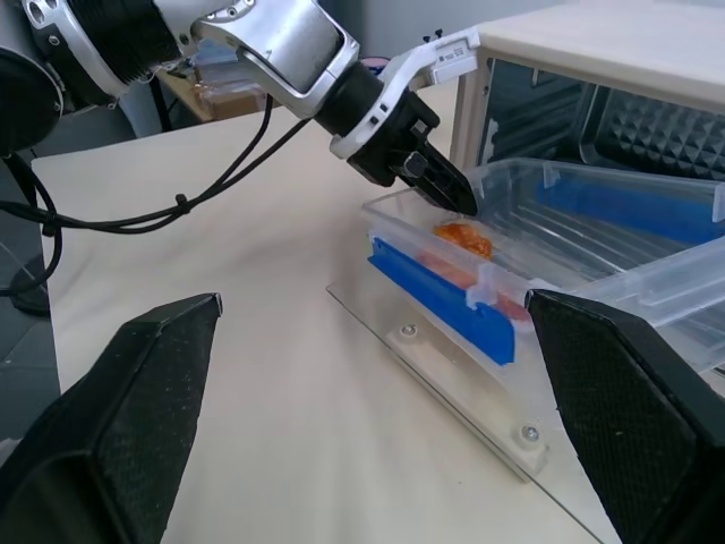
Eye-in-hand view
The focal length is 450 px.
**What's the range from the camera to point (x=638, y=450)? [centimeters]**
~6.4 cm

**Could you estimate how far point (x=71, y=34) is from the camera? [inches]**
~9.0 in

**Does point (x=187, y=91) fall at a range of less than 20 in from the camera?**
No

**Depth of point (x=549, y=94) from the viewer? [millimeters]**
~379 mm

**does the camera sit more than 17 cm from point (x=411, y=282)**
Yes

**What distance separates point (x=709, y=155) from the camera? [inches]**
~14.7 in

